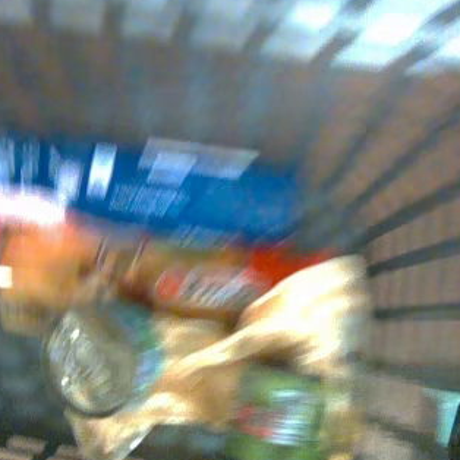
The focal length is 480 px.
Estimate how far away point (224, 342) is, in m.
0.330
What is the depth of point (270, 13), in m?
0.220
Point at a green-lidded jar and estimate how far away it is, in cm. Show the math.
Pixel: (273, 453)
Opposite edges: (229, 434), (324, 446)
Size in the image = sqrt((324 - 229)^2 + (446 - 434)^2) = 96 px
Real size ≈ 5.8 cm
Depth = focal length * real size / size in the image = 480 * 5.8 / 96 = 29.0 cm
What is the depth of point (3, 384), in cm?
37.9
